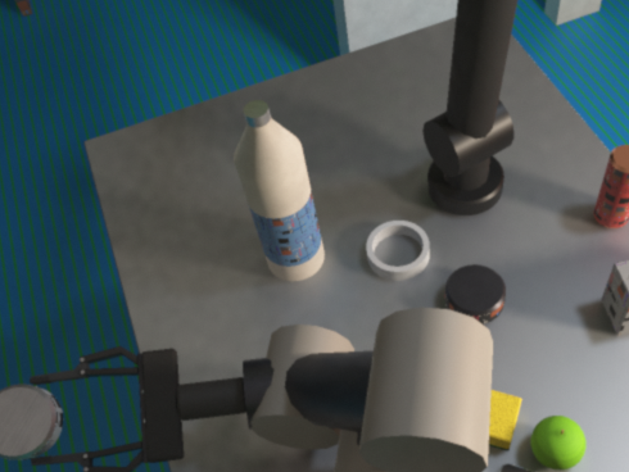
<question>Where along the depth axis is the bottle located at [279, 195], counting from the camera (cm)?</question>
<answer>95.1 cm</answer>
<question>Work out how far the can located at [475, 293] is from the camera's viewpoint. [cm]</question>
<answer>101.7 cm</answer>
<question>which of pixel [218, 446] and pixel [543, 168] does the camera see from farther away</question>
<answer>Pixel [543, 168]</answer>
<question>For my depth test, please say which of pixel [494, 325] and pixel [155, 450] is the farther object.</question>
<answer>Pixel [494, 325]</answer>
<question>Guess how far pixel [238, 362] is from the lens. [cm]</question>
<answer>104.3 cm</answer>
<question>What distance separates pixel [602, 190] from the camera (cm)?</question>
<answer>105.0 cm</answer>
<question>Give the 3D distance separating the can located at [475, 293] and the bottle located at [279, 195]. [cm]</question>
<answer>30.7 cm</answer>
